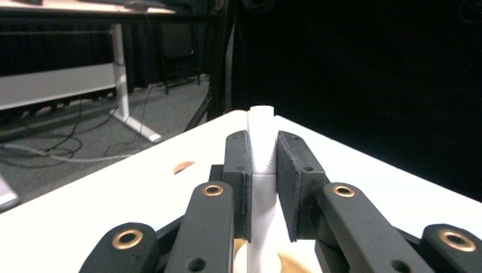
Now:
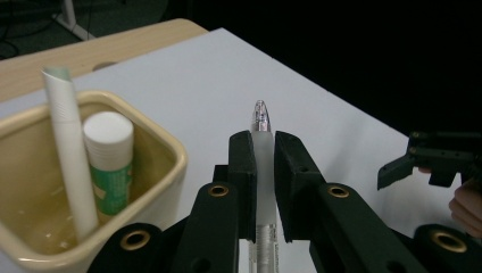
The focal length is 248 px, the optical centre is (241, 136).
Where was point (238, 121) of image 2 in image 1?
hidden
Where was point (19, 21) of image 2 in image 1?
[85, 118]
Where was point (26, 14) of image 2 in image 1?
[91, 112]
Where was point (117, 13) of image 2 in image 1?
[162, 102]
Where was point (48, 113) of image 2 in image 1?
hidden
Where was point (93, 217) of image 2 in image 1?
out of view
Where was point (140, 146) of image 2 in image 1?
out of view
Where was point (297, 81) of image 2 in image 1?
[363, 161]
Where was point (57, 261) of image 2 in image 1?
out of view
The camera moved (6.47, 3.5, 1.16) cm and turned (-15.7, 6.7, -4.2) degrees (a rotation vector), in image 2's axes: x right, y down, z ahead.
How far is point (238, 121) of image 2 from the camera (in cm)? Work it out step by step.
In image 1: hidden, so can't triangulate
Depth ≈ 33.1 cm
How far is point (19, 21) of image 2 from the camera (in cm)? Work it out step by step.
In image 1: (85, 118)
Lens distortion: small
Without the rotation = (85, 118) rotated by (15.7, -6.7, 4.2) degrees = (32, 26)
Parallax in x = 32 - 19 = 13 px
Pixels from centre = 32 - 241 = -209 px
Depth = (focal length × move right - pixels from centre × move ahead) / parallax = (248 × 6.47 - (-209) × 1.16) / 13 = (1604.56 - (-242.44)) / 13 = 1847 / 13 = 142.1 cm
